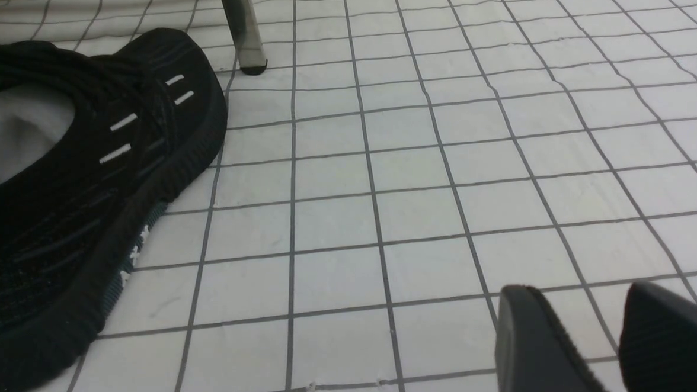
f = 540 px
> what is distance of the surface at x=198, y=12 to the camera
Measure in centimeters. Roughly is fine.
60 centimeters.
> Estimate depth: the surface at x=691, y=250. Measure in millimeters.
295 millimeters.
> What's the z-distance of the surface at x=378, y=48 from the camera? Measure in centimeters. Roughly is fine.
50 centimeters.
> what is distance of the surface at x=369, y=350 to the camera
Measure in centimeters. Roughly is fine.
27 centimeters.
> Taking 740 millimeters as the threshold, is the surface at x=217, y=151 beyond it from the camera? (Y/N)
N.
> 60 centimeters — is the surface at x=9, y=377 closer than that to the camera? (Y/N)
Y.
